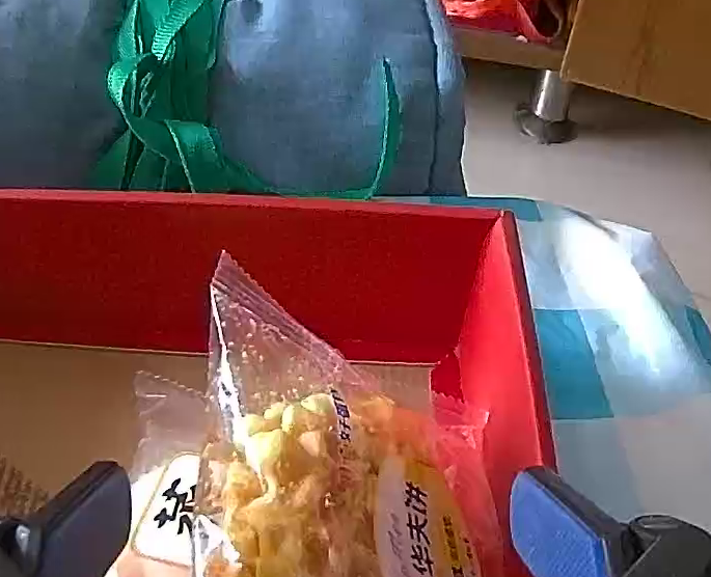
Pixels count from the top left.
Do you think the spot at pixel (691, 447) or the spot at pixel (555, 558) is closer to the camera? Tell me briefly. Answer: Going with the spot at pixel (555, 558).
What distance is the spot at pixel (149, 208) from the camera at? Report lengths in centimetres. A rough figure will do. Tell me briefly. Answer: Somewhere near 24 cm.
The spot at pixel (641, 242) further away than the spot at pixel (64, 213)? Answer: Yes
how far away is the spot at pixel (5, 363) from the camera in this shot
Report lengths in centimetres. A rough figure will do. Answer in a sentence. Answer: That's 27 cm.
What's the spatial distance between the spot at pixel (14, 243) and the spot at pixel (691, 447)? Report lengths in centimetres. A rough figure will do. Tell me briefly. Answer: Straight line: 25 cm.
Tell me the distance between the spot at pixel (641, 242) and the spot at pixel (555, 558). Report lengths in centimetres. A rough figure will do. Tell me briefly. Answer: About 25 cm.
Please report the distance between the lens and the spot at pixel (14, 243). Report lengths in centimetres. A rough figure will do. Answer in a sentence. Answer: The depth is 25 cm.
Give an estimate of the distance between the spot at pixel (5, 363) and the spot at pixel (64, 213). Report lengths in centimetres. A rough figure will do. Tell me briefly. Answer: Approximately 7 cm.
